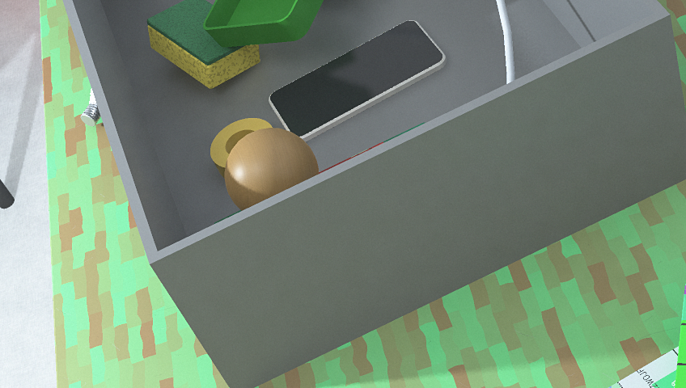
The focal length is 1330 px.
How far into the scene is the phone at (357, 80), counting from the camera? In cm, please. Somewhere near 122.0 cm.
What's the depth to the ball at (267, 166)? In cm, please. Roughly 98.4 cm.
what is distance of the sponge at (196, 44) to the camera
In cm, please. Around 125.7 cm.
Could you estimate how far pixel (680, 51) is from the camera? In cm, please. It's 113.9 cm away.
How far is it from the sponge at (196, 44) over to pixel (118, 74)? In cm, please. About 7.9 cm, straight-line.
